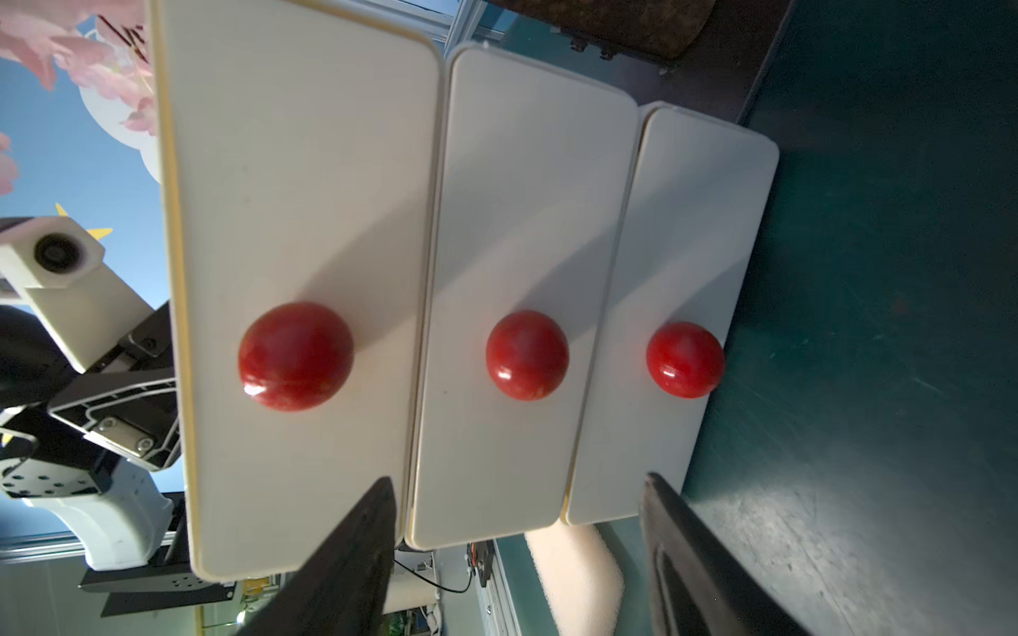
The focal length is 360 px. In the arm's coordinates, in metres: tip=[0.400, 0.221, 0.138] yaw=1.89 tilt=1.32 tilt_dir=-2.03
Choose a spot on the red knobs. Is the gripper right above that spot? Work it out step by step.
Red knobs: at (526, 361)
Going straight down, the gripper lands at: (824, 480)
Offset right in the picture ≈ -0.017 m
Offset up in the picture ≈ 0.039 m
Picture right, in the arm's axes = (cos(yaw), sin(yaw)) = (cos(1.89), sin(1.89)) = (-0.314, 0.949)
Picture up, in the arm's axes = (-sin(yaw), cos(yaw)) = (-0.949, -0.314)
Move = offset right × picture right + offset up × picture up = -0.017 × (-0.314, 0.949) + 0.039 × (-0.949, -0.314) = (-0.032, -0.028) m
New position = tip + move = (0.400, 0.221) + (-0.032, -0.028) = (0.368, 0.193) m
Distance to move = √((-0.032)² + (-0.028)²) = 0.043 m
Lined up (within 0.02 m)? 0.043 ≥ 0.02, so no
